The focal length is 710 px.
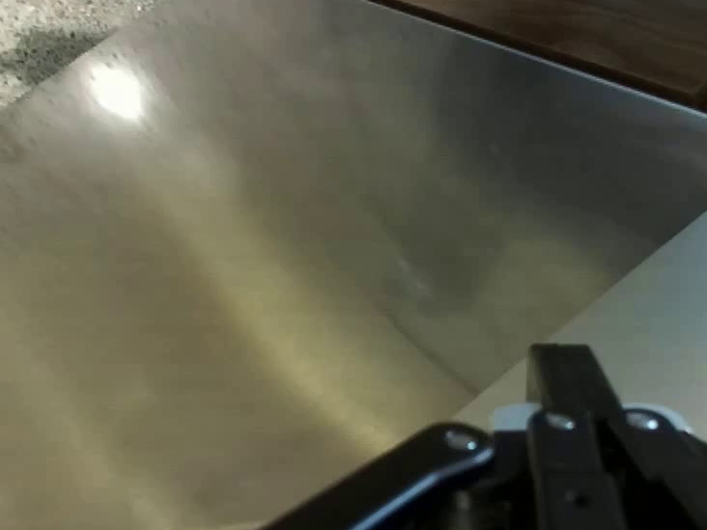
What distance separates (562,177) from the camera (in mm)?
283

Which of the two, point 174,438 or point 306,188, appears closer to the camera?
point 174,438

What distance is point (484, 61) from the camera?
0.371m

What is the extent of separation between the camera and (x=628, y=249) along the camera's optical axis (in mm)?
241

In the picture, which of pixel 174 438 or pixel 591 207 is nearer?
pixel 591 207

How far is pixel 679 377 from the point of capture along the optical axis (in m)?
0.190

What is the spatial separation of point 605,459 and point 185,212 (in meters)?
0.335

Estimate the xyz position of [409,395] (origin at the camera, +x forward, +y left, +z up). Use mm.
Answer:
(246, -20, -46)

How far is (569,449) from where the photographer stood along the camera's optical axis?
113mm

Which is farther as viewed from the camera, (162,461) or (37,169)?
(37,169)

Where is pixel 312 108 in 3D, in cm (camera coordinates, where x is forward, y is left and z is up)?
(43.0, 2.3, 9.2)

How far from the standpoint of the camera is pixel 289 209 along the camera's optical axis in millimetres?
368

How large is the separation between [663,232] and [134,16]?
69.7 centimetres

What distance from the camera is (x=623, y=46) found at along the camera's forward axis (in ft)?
1.085

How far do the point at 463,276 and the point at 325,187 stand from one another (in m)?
0.115

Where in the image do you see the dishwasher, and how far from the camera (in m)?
[355, 256], 0.314 m

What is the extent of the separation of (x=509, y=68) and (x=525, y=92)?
0.026 m

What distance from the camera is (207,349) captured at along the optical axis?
321mm
